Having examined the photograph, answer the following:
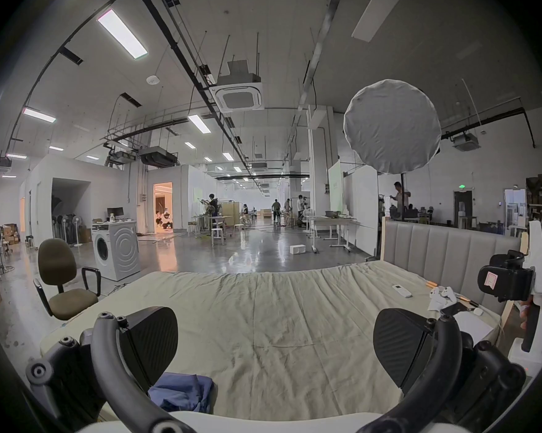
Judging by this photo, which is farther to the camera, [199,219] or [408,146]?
[199,219]

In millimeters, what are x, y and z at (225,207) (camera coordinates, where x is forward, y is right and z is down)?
(7230, -1911, -389)

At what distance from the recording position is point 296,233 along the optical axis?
6.391 meters

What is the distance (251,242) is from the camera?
5051mm

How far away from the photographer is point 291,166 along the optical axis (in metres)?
7.944

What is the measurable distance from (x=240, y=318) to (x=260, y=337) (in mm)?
161

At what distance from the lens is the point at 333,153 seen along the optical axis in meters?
6.025

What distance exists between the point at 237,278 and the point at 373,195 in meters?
2.799

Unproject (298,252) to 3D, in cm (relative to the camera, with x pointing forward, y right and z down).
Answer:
(364.0, 58.4, 76.8)

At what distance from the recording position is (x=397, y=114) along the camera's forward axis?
957 mm

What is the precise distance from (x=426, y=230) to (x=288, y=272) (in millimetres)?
1005

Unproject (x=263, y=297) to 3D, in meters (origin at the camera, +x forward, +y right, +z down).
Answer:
(0.864, -0.044, 0.431)

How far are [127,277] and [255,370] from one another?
8.671ft

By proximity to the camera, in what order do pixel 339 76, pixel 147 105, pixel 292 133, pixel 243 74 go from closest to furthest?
pixel 243 74 < pixel 339 76 < pixel 147 105 < pixel 292 133

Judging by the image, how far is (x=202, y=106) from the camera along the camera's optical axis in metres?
4.709

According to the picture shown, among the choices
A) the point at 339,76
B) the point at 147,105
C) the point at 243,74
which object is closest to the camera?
the point at 243,74

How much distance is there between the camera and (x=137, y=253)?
2274 millimetres

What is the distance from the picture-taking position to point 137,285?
91.6 centimetres

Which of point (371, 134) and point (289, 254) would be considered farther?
point (289, 254)

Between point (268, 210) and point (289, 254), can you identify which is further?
point (268, 210)

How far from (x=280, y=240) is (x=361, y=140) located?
4293 mm

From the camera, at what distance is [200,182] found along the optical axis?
763.0 cm

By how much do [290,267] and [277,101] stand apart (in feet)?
19.801
